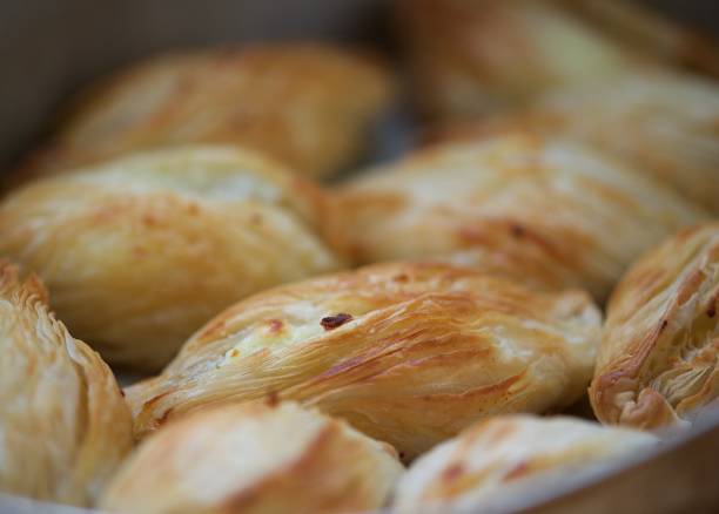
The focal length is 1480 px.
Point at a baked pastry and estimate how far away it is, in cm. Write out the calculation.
Pixel: (387, 351)
Edge pixels: (126, 390), (595, 340)
Apparent size = sqrt((595 - 126)^2 + (390 - 340)^2) = 472 px
Physical size: about 10.1 cm
Distance from the camera = focal length * physical size / apparent size = 1480 * 10.1 / 472 = 31.7 cm
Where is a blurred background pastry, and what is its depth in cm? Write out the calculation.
Pixel: (229, 107)
Edge pixels: (11, 177), (391, 89)
Apparent size = sqrt((391 - 11)^2 + (177 - 89)^2) = 390 px
Physical size: about 12.0 cm
Distance from the camera = focal length * physical size / apparent size = 1480 * 12.0 / 390 = 45.5 cm
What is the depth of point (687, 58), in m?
0.47
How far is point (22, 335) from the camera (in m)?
0.31
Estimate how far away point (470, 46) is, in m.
0.49
